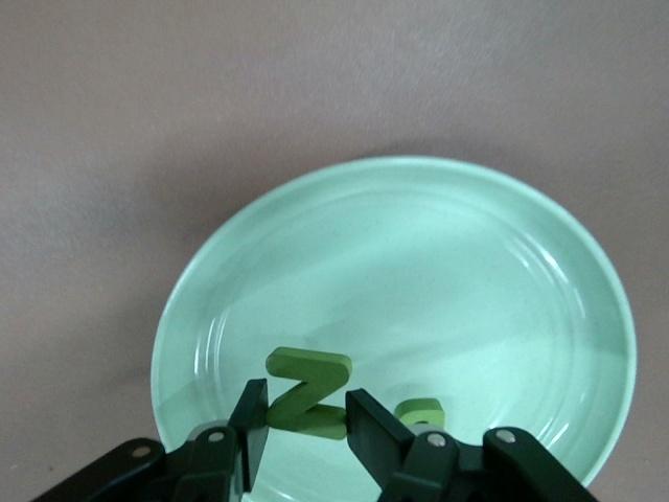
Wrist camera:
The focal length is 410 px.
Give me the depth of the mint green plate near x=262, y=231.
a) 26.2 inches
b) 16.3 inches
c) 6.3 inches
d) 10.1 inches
c) 6.3 inches
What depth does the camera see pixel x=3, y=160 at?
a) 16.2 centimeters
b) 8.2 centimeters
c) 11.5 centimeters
a) 16.2 centimeters
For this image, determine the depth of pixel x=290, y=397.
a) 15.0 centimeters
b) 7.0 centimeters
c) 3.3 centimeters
a) 15.0 centimeters
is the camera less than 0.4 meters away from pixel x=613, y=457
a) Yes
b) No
a) Yes
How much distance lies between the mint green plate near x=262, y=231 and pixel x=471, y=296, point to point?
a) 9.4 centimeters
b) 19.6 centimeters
a) 9.4 centimeters
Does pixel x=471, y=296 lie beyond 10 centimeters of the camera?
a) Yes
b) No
a) Yes
